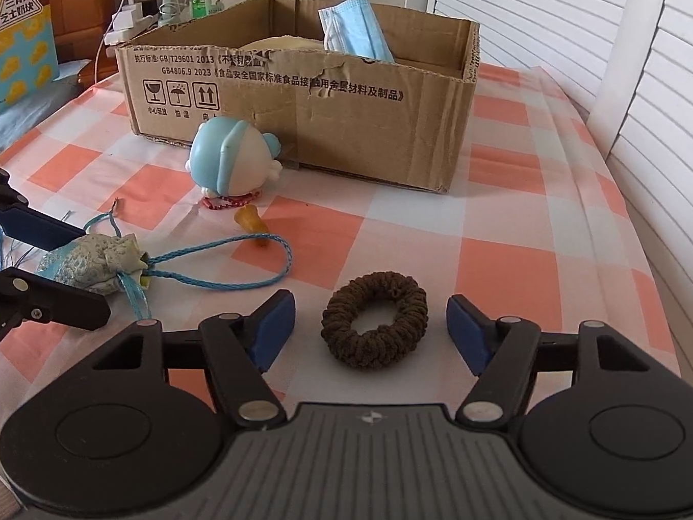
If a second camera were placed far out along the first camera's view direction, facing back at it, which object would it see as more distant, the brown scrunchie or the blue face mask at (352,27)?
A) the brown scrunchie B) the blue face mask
A
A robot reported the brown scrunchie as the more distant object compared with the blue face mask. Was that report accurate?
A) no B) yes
A
